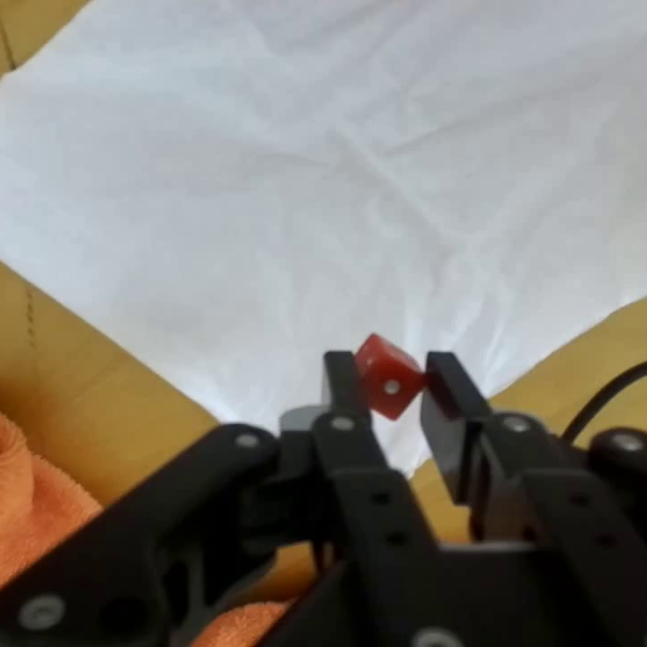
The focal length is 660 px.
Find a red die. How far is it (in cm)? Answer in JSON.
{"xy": [385, 365], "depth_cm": 16.6}
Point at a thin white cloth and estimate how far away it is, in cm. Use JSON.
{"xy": [282, 176], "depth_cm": 21.4}
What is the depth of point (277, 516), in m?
0.120
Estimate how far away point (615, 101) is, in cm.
21.2
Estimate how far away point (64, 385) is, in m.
0.243
